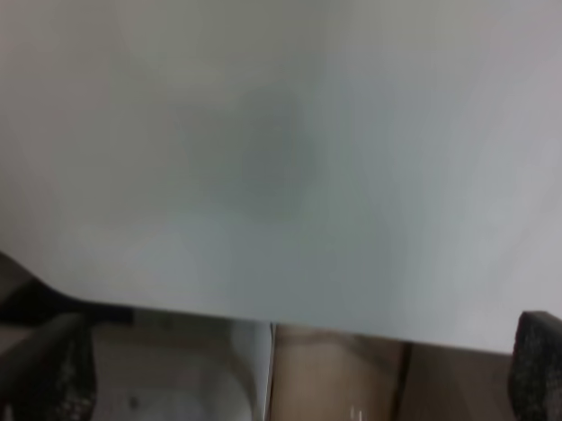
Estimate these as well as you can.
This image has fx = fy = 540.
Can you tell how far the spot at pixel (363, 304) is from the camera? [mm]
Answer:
About 292 millimeters.
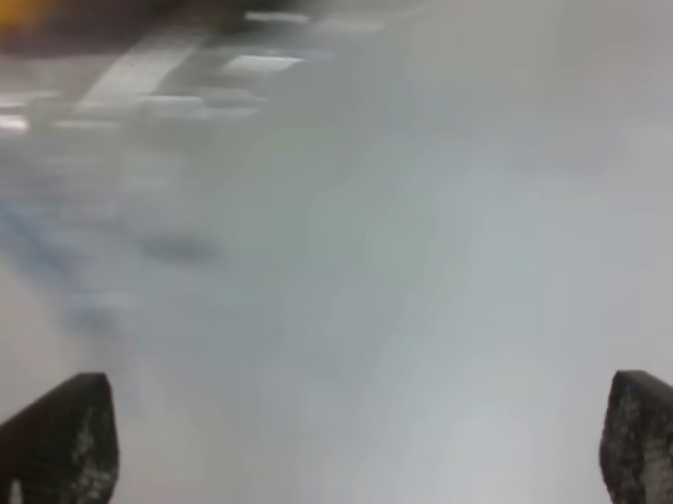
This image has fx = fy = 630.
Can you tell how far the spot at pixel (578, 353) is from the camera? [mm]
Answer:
About 227 millimeters.
